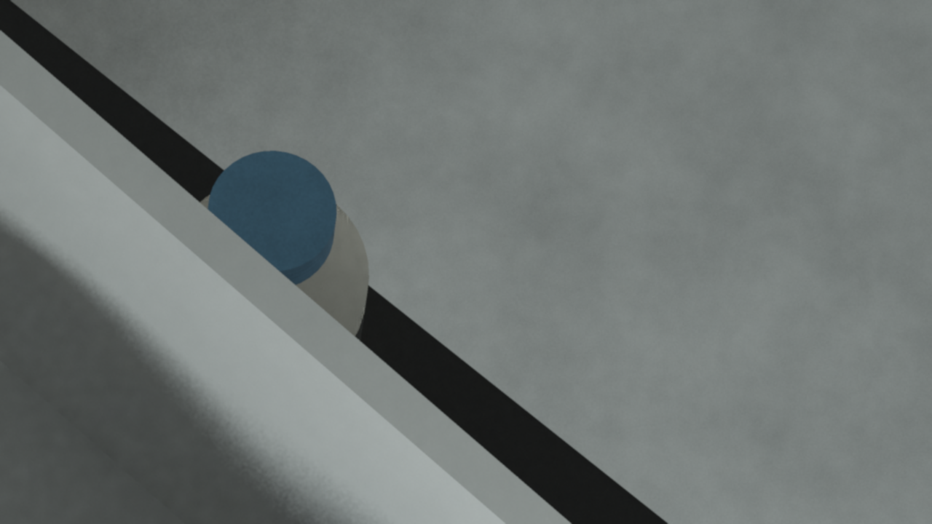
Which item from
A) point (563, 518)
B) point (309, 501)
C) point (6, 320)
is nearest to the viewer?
point (563, 518)

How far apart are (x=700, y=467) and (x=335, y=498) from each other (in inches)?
37.29

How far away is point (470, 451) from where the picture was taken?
0.756 meters

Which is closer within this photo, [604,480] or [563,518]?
[563,518]

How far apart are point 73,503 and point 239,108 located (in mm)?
858

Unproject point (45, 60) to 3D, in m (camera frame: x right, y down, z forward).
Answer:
(-0.117, -0.056, 1.014)

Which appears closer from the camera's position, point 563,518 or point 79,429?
point 563,518

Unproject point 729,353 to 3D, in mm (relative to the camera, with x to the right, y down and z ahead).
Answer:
(129, 45, 1792)

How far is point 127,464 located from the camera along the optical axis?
965 mm

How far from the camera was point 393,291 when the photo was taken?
5.871ft

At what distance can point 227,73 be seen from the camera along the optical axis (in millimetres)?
1821

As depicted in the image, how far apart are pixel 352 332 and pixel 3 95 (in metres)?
0.145

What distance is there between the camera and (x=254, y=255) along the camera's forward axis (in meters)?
0.767

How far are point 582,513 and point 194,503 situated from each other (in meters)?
0.109

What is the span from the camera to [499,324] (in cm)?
178.8

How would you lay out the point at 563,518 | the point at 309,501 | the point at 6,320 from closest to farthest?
the point at 563,518
the point at 309,501
the point at 6,320

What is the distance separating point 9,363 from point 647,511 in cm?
17.6

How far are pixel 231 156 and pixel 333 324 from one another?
3.444 ft

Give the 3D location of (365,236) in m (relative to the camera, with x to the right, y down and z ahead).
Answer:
(-0.050, -0.013, 1.798)

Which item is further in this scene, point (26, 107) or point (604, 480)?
point (604, 480)

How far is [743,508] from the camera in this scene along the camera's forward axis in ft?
5.794

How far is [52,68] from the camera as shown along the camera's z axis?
101.4cm

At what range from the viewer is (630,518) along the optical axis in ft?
3.224
